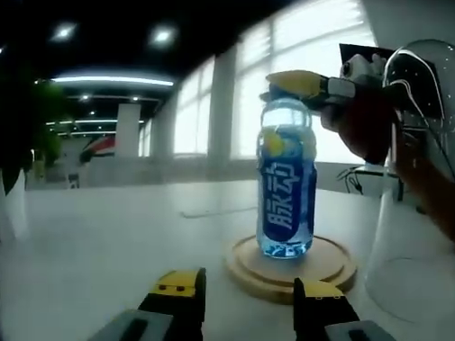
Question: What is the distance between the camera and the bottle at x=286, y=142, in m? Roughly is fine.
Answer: 0.19 m

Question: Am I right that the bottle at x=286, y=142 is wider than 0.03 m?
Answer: Yes

